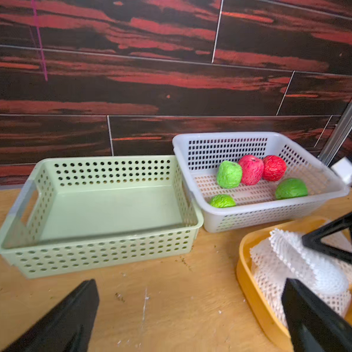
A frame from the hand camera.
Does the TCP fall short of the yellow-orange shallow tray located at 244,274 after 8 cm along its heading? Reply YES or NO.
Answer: YES
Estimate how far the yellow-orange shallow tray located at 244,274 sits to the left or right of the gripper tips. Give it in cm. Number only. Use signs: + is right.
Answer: 8.9
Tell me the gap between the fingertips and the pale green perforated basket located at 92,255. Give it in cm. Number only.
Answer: 25.7
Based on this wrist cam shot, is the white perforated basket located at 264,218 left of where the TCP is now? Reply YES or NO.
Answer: NO
